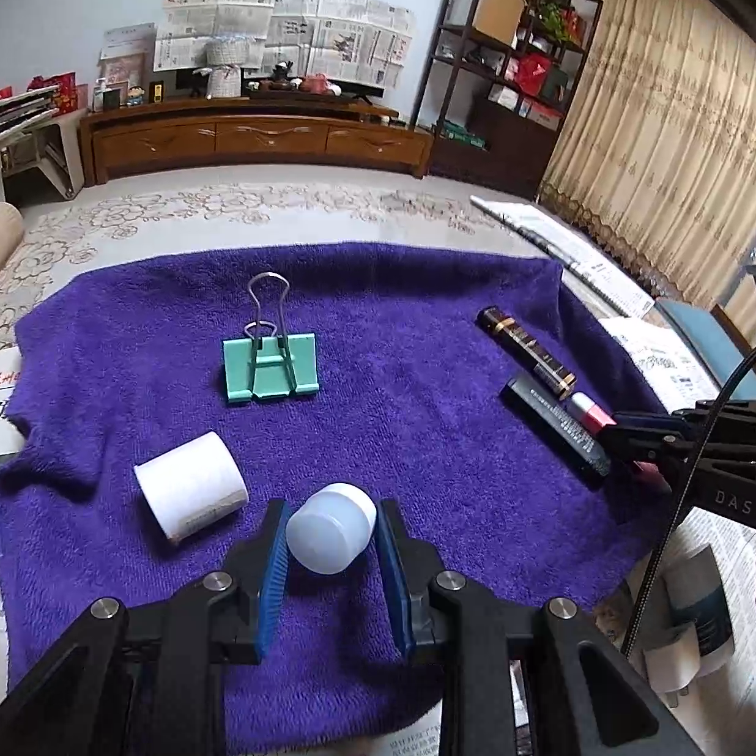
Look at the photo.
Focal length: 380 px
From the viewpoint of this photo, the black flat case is 173 mm away.
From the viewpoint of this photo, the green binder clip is 163 mm away.
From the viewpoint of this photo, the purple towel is 210 mm away.
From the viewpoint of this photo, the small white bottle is 103 mm away.
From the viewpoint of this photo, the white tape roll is 110 mm away.
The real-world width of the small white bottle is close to 29 mm.
